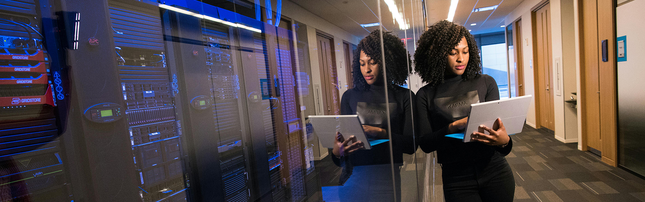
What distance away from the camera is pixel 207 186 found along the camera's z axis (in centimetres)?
51

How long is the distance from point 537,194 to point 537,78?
3.42 metres

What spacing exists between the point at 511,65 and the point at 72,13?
25.0 ft

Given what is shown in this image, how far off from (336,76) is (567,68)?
4.59m

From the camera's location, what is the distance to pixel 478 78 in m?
1.22

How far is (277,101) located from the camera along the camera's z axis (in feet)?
1.16

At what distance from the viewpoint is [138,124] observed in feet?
1.52

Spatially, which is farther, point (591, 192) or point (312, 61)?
point (591, 192)

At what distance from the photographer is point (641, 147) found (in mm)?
2385

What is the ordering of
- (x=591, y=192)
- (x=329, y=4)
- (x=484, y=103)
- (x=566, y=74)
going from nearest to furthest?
(x=329, y=4) < (x=484, y=103) < (x=591, y=192) < (x=566, y=74)

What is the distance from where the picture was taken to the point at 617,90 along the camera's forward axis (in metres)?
2.61

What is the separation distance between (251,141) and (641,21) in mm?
3232

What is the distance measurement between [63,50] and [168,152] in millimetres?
223

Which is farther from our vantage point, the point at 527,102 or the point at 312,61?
the point at 527,102

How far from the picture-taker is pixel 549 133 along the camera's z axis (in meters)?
4.59

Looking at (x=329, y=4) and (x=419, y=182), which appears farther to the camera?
(x=419, y=182)

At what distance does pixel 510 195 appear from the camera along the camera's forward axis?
1.15m

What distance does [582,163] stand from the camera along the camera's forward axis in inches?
117

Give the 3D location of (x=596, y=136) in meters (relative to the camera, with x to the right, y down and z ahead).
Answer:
(2.90, 0.38, 3.06)

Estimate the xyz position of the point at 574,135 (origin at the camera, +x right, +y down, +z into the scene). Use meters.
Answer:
(3.37, 0.47, 3.86)

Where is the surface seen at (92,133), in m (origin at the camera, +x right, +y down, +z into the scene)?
(-0.29, 0.04, 0.37)

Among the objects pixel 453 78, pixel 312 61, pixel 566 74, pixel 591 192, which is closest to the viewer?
pixel 312 61

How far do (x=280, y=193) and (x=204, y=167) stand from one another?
0.18m
